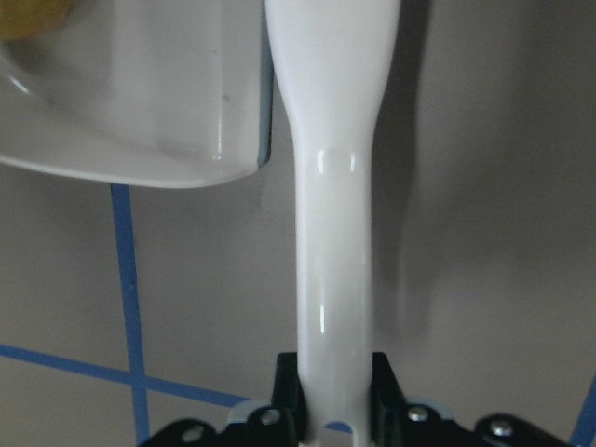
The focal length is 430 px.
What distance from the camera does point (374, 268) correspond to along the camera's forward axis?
0.662 ft

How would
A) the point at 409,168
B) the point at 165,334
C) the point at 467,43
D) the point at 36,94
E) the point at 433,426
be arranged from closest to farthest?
the point at 433,426 → the point at 467,43 → the point at 409,168 → the point at 36,94 → the point at 165,334

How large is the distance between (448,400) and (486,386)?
0.021m

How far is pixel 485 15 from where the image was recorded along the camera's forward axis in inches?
6.22

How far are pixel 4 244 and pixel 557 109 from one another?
28.4cm

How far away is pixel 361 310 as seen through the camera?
13.4 cm

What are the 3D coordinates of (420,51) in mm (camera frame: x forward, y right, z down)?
(167, 45, -66)

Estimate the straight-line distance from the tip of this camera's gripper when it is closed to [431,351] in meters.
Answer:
0.072

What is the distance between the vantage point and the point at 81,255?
0.235 metres

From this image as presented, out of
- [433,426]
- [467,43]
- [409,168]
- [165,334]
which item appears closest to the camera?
[433,426]

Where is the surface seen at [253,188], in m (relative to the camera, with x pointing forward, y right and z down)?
(0.201, -0.023, -0.015)

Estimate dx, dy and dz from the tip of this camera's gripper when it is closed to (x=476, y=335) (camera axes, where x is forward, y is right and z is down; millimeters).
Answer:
(43, 70, -6)

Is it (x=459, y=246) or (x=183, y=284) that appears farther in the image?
(x=183, y=284)

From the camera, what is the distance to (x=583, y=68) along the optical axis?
0.157m

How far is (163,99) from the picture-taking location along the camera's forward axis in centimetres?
19.4

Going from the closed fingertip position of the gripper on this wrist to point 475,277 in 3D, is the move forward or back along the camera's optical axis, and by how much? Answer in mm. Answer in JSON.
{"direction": "forward", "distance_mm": 33}

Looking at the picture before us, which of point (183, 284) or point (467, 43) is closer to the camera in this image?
point (467, 43)

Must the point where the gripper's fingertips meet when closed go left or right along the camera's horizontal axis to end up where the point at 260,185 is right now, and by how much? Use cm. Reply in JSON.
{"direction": "left", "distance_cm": 3.1}

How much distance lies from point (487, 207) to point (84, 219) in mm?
198

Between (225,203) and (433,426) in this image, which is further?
(225,203)

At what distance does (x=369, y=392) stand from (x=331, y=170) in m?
0.071

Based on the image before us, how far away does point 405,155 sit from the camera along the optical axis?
0.596 ft

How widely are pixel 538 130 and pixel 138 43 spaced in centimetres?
17.1

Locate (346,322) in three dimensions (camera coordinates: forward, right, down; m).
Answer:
(0.133, 0.013, 0.031)

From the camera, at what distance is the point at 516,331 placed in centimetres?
19.7

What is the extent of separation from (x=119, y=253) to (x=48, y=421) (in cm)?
14.9

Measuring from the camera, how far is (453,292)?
0.648 feet
